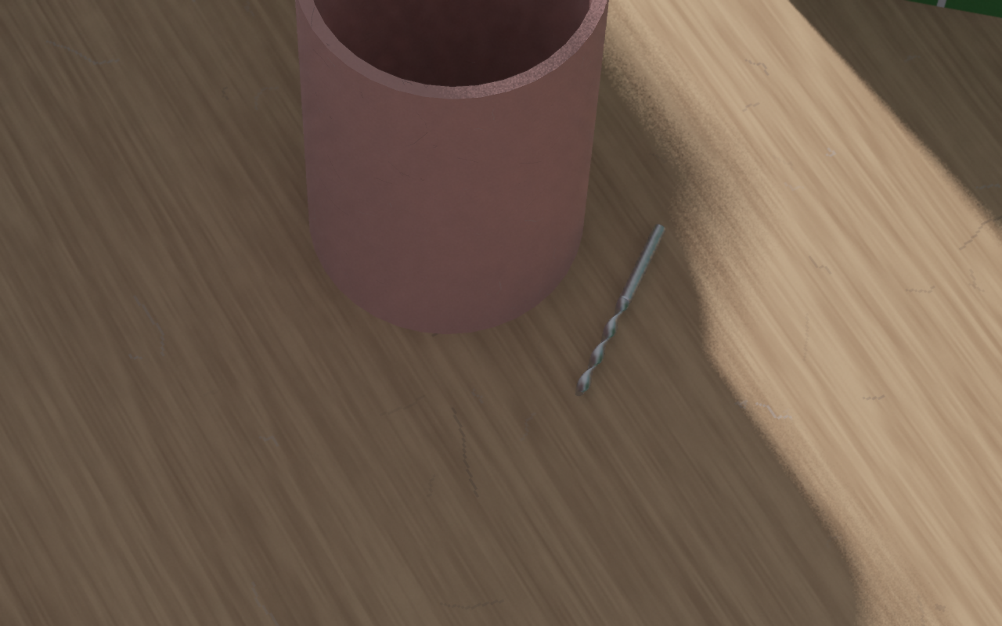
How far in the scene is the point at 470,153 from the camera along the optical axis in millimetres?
579

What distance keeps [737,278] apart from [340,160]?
4.46 inches

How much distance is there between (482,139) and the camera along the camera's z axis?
22.62 inches

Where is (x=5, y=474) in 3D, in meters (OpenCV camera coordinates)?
(-0.114, 0.037, 0.629)

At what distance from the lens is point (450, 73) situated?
0.667 m

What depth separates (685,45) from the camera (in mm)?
691

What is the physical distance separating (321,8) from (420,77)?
64mm

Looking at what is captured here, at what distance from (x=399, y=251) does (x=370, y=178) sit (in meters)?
0.028

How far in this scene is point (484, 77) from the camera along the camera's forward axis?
66.6cm

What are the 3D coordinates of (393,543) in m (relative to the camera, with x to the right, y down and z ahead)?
(-0.025, 0.053, 0.624)

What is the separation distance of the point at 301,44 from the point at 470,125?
0.043m

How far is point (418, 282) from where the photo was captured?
629 millimetres

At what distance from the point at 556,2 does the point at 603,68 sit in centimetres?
6.9

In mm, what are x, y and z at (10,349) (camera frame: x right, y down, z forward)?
(-116, 9, 644)

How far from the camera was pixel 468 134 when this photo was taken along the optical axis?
0.572 metres

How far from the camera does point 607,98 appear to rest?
2.241 ft

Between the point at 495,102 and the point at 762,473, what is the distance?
0.410 ft

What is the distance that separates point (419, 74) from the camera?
666 mm
